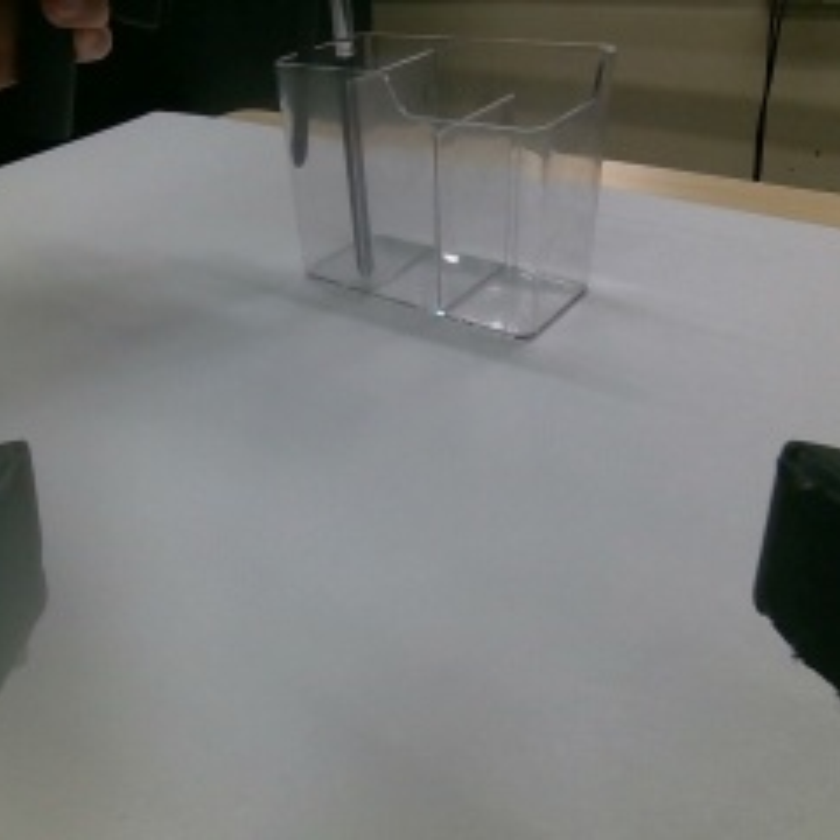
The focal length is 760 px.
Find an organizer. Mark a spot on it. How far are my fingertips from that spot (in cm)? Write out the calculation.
Where the fingertips would meet: at (391, 462), depth ≈ 11.2 cm
Organizer: at (446, 173), depth ≈ 29.0 cm
Ahead = object depth - fingertip depth = 29.0 - 11.2 = 17.8 cm
Right of the fingertips ≈ 3.5 cm
Down from the fingertips ≈ -10.0 cm
Distance = √(ahead² + right² + down²) = √(17.8² + 3.5² + (-10.0)²) = 20.7 cm
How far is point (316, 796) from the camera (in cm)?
16.7
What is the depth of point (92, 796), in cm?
17.2
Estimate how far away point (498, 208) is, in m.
0.283
